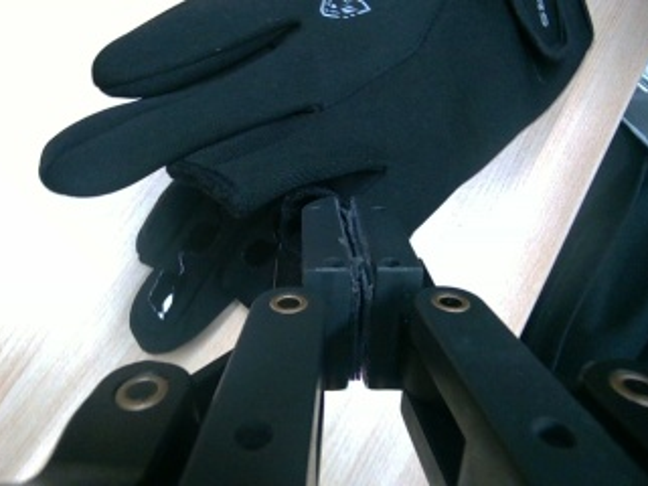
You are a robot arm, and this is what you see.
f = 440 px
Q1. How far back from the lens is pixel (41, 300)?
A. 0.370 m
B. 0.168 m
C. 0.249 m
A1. B

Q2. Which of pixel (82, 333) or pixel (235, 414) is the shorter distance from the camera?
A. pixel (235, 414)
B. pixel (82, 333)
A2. A

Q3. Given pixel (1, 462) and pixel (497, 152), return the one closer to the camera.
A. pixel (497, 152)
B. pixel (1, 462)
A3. B

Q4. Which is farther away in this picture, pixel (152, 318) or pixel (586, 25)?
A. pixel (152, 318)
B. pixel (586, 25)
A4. B

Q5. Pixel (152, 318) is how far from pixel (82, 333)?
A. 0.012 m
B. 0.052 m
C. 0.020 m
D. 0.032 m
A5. D

